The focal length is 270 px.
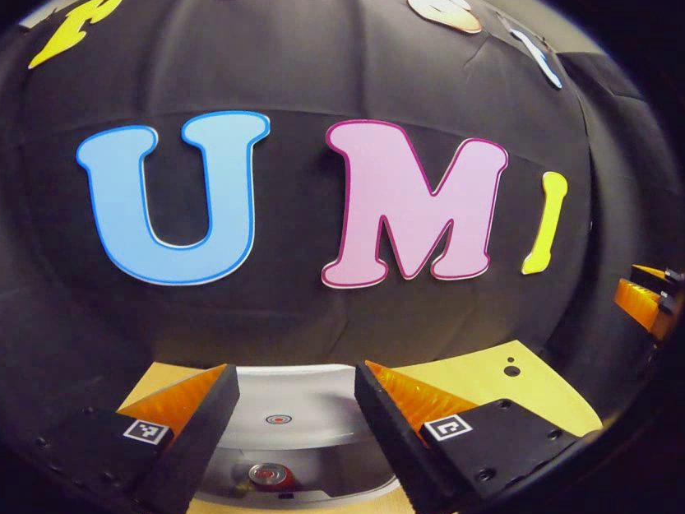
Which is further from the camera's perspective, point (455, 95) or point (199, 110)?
point (455, 95)

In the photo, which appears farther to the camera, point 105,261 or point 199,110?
point 105,261

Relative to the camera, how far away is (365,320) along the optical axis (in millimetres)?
513

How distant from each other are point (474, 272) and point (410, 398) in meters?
0.489

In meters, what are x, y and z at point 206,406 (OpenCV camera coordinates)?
(-0.056, 0.077, 0.087)

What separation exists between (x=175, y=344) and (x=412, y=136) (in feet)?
2.120

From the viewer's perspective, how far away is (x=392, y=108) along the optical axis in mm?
348

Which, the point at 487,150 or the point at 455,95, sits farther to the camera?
the point at 487,150

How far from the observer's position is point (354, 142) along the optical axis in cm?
35.6

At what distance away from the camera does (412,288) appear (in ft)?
1.637

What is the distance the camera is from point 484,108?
37.8 centimetres

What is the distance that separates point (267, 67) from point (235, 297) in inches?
17.08

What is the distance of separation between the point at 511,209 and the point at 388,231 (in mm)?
310

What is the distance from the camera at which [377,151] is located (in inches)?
14.51

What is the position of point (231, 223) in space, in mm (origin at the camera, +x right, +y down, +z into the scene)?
(-165, -57, 364)

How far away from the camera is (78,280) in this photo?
322 millimetres

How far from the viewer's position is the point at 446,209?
17.10 inches
